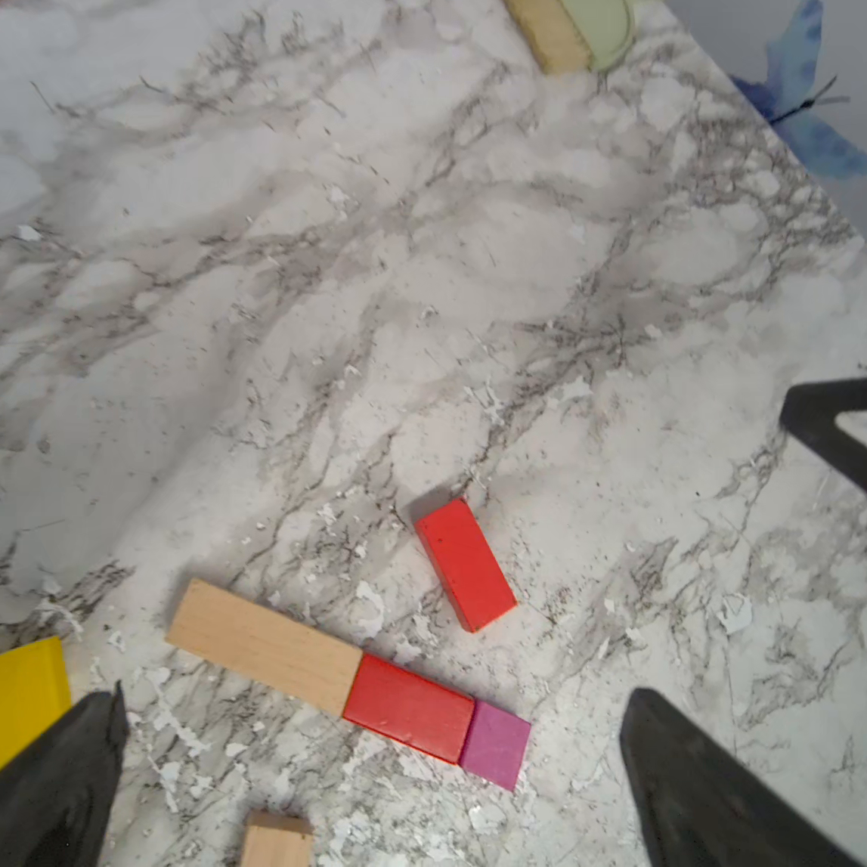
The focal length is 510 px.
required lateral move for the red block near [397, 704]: Right.
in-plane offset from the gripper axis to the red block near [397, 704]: Right 0.017 meters, then down 0.136 meters.
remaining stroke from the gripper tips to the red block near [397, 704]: 0.098 meters.
